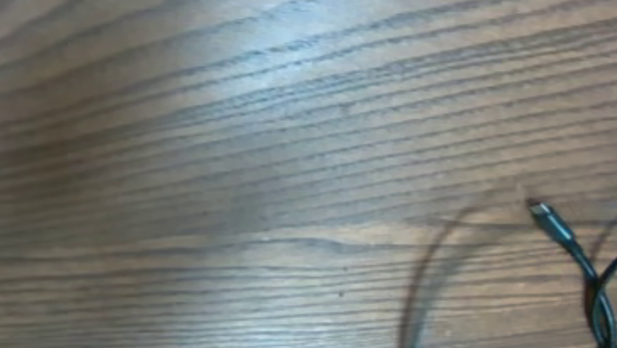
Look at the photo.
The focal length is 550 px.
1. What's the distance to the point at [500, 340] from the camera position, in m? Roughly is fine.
About 0.31 meters.
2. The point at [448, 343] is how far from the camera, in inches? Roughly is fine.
The camera is 12 inches from the point at [448, 343].
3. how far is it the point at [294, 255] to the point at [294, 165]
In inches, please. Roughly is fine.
~2 inches
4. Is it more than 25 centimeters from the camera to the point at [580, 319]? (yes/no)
yes
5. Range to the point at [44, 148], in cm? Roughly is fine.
About 25 centimeters.
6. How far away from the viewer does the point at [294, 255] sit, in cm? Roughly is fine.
About 28 centimeters from the camera.
